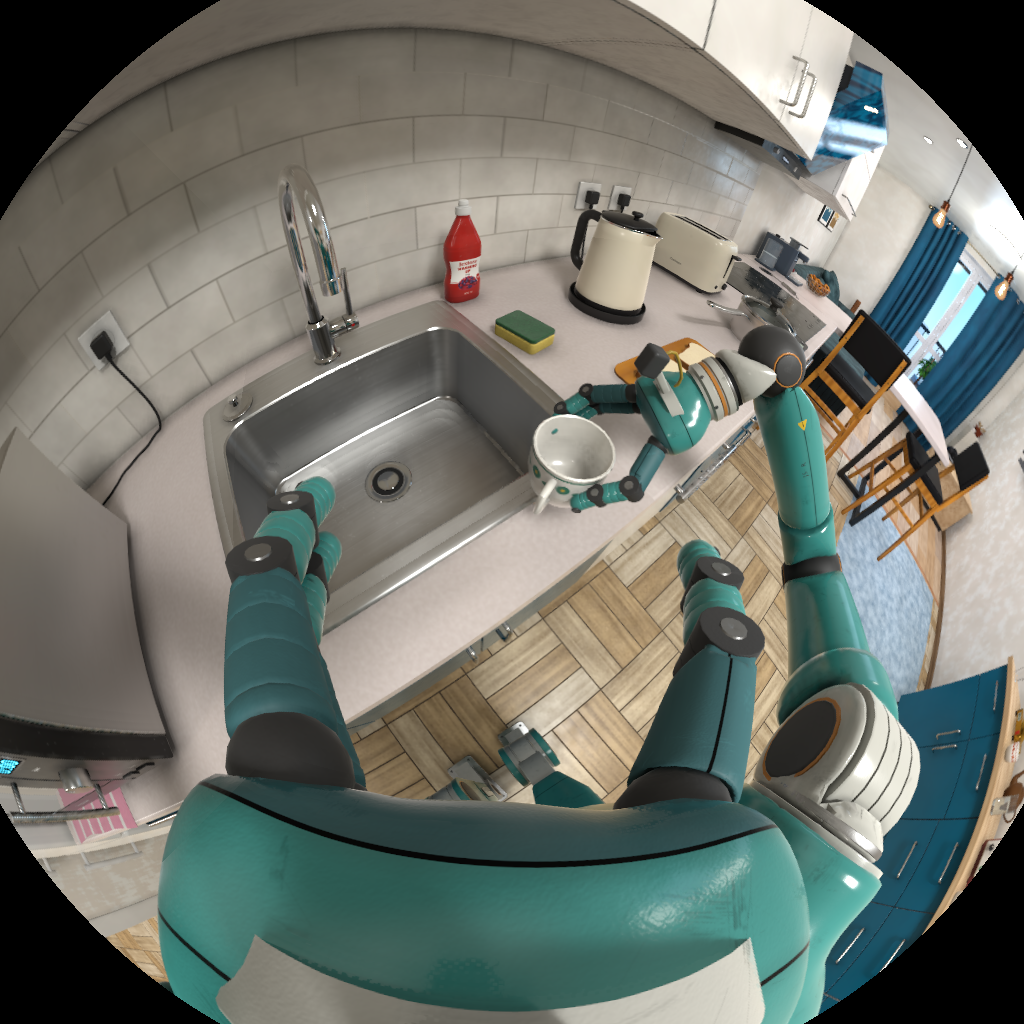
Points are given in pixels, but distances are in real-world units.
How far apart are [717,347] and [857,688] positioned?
0.795 metres

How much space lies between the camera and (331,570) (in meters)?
0.119

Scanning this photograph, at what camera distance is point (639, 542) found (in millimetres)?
1379

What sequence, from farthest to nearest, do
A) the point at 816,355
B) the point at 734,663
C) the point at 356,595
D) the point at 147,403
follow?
the point at 816,355 → the point at 147,403 → the point at 356,595 → the point at 734,663

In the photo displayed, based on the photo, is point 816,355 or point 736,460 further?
point 816,355

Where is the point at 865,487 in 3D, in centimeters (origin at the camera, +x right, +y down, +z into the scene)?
(261.9, -18.2, 169.6)

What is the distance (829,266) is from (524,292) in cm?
516.7

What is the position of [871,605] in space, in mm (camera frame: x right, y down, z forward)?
(2172, 565, 1301)

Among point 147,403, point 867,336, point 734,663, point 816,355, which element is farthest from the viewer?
point 816,355

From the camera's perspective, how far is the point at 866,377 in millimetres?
2792

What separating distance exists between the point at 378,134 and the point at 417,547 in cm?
70.0

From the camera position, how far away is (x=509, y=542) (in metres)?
0.410

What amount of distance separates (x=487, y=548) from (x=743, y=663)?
1.152 feet

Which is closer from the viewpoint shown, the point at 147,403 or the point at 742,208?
the point at 147,403

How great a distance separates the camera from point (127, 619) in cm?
26.3

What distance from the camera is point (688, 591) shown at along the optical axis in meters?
0.109

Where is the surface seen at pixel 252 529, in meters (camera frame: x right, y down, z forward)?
(-0.372, 0.025, 0.415)

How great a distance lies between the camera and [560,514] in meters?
0.434

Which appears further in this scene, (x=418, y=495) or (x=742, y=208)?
(x=742, y=208)

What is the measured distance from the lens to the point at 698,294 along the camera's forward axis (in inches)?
32.77

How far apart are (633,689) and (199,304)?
157.5 centimetres

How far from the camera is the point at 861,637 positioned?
0.623 feet

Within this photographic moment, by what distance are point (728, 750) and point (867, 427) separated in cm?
418.1
